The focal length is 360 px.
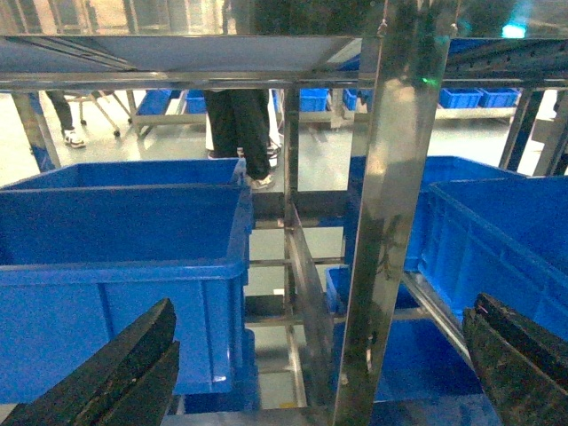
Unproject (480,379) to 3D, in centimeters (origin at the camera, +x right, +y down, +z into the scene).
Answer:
(5.0, 4.2, 9.4)

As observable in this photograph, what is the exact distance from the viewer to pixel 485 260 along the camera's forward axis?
0.455 meters

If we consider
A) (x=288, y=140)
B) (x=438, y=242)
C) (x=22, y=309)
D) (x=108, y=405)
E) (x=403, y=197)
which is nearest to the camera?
(x=108, y=405)

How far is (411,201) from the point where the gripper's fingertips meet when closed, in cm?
14.0

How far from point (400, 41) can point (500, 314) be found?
0.468ft

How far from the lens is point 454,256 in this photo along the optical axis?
53.4cm

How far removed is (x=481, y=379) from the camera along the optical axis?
0.308ft

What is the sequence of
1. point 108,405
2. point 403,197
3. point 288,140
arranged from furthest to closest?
1. point 288,140
2. point 403,197
3. point 108,405

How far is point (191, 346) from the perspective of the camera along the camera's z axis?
1.282 ft

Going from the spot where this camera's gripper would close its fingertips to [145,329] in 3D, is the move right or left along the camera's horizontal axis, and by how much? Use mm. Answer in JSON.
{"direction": "left", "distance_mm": 43}

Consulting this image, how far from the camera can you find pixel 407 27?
0.582 ft

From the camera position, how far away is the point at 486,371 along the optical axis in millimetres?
91

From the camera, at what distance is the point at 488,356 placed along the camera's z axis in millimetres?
89

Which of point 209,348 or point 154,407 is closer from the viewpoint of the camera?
point 154,407

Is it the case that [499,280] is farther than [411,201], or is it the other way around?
[499,280]

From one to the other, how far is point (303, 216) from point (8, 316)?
77.4 cm

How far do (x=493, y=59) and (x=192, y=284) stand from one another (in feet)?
1.354

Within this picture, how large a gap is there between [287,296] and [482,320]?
3.879 feet

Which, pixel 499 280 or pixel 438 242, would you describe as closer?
pixel 499 280

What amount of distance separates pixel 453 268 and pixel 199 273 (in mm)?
392

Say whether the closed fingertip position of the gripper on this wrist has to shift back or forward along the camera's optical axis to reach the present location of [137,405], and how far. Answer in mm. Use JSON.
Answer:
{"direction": "back", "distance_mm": 22}

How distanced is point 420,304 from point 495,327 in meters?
0.619

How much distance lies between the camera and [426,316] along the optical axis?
64.1 centimetres

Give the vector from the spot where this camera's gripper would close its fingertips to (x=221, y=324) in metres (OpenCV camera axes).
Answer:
(-0.085, 0.089, 0.286)

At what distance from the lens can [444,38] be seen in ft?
0.568

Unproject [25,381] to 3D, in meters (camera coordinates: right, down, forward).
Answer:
(-0.297, 0.179, 0.396)

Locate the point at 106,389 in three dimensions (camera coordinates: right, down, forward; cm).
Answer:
(-3.6, 3.3, 6.9)
